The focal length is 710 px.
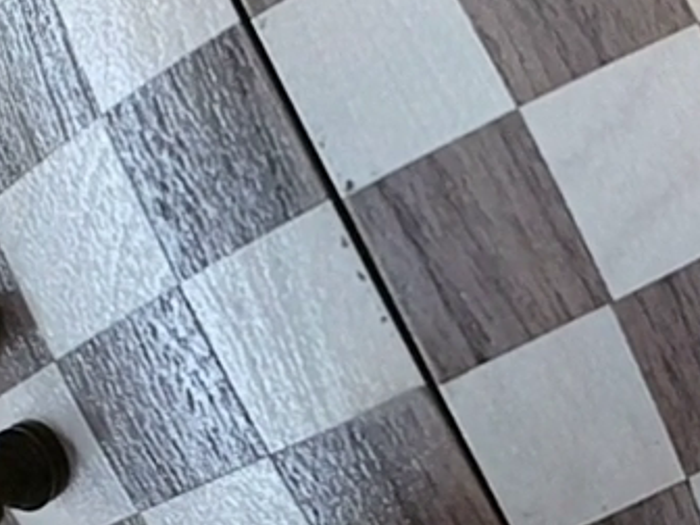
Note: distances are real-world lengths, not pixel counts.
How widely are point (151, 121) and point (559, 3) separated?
64 millimetres

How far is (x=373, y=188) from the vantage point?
3.98 inches

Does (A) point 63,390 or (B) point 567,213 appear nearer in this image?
(B) point 567,213

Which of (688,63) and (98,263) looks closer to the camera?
(688,63)

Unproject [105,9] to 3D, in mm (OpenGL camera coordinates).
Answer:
(-41, 42, -107)

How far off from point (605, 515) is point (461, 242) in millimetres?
48

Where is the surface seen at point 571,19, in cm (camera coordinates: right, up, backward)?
(3.0, 3.5, -9.3)

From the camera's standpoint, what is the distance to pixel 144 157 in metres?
0.109

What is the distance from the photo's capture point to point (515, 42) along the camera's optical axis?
9.5 cm

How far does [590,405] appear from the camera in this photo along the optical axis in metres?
0.098

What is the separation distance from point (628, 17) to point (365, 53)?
1.49 inches

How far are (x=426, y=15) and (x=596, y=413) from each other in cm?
6.3

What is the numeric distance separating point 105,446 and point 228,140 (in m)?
0.057

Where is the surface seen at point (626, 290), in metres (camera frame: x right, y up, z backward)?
(0.039, -0.004, -0.095)

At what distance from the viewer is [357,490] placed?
0.107 m

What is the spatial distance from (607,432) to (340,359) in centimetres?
4.1

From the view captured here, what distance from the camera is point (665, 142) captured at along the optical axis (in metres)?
0.092

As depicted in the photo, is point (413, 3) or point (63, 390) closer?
point (413, 3)

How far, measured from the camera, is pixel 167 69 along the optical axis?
106 millimetres

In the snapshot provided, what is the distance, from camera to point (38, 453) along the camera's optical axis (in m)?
0.114

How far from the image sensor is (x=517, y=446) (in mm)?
101
